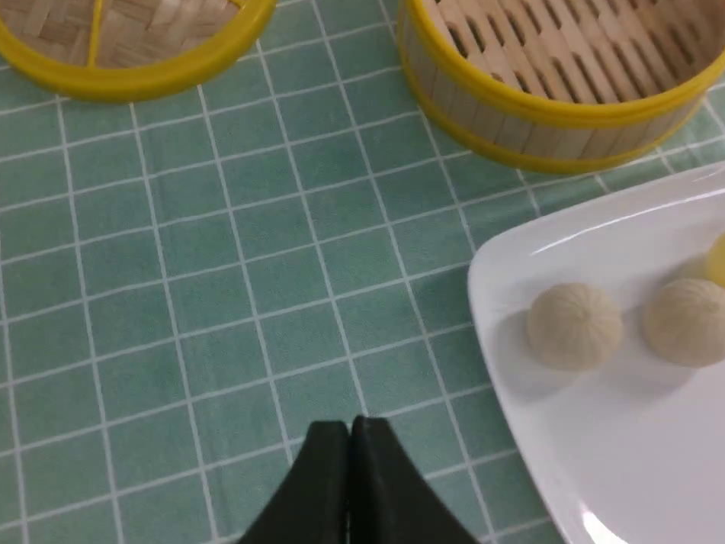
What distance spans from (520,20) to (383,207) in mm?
166

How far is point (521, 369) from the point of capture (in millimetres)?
405

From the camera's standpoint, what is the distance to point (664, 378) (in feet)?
1.342

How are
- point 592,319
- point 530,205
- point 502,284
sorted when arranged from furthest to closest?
point 530,205
point 502,284
point 592,319

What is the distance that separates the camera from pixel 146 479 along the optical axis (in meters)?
0.377

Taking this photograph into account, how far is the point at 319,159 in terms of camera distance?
46.9 centimetres

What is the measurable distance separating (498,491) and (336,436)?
307 millimetres

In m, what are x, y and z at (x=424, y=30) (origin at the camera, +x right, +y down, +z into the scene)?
(0.038, -0.150, 0.432)

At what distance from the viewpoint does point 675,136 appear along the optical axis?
1.597 feet

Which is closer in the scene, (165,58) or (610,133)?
(610,133)

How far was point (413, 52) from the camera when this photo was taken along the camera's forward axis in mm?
461

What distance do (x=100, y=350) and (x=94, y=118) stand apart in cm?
17.1

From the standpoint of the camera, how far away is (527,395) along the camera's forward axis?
399 millimetres

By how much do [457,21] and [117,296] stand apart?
29.5 cm

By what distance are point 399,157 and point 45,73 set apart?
0.246 m

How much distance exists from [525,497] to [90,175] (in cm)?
33.9

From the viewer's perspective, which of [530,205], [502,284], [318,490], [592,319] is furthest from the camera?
[530,205]

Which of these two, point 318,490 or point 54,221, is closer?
point 318,490

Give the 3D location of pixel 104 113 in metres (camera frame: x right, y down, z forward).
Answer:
(-0.180, -0.111, 0.478)

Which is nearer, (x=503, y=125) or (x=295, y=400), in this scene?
(x=295, y=400)

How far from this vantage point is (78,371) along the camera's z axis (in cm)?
40.1

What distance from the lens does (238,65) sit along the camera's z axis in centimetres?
49.9

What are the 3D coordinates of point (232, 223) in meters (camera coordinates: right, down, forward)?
(-0.085, -0.032, 0.447)
